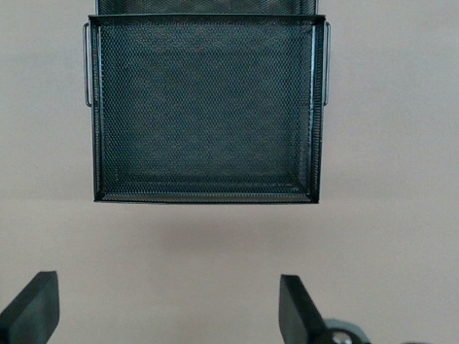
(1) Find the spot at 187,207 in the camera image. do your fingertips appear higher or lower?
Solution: In the camera image, the fingertips appear lower than the spot at 187,207.
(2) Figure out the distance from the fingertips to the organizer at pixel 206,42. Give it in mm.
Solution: Distance is 429 mm.
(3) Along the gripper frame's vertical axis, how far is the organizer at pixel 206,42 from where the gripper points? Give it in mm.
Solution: Move the gripper 163 mm up.
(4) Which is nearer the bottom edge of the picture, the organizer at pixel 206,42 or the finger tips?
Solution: The finger tips are nearer the bottom of the picture than the organizer at pixel 206,42.
